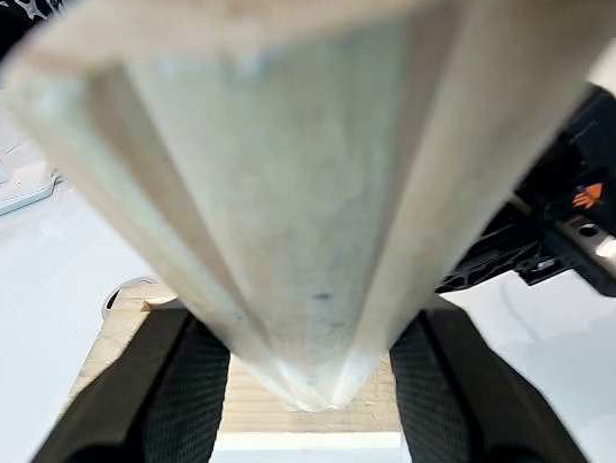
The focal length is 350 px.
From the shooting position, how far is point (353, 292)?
6.1cm

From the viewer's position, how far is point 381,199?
4.9 centimetres

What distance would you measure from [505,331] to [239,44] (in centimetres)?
26.9

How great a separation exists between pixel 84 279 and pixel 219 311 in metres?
0.370

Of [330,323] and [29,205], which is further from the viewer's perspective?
[29,205]

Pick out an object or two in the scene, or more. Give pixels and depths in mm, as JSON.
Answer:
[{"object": "leg", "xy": [309, 178], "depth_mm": 47}]

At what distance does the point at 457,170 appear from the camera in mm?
48

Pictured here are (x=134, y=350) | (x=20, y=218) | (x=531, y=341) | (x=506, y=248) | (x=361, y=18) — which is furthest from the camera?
(x=20, y=218)

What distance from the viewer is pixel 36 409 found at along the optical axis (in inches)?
10.23

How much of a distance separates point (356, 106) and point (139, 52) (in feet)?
0.083

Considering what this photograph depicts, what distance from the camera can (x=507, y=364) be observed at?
0.060m

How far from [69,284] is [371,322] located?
1.306 ft

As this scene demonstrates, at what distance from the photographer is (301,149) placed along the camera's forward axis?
45 mm

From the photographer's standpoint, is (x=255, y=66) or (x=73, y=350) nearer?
(x=255, y=66)

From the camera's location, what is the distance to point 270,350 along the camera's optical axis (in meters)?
0.077

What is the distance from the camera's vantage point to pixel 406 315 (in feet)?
0.229

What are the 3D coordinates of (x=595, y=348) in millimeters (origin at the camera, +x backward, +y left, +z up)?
(-225, -192, -78)

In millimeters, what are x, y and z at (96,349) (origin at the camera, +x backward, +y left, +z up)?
(-237, 150, -84)
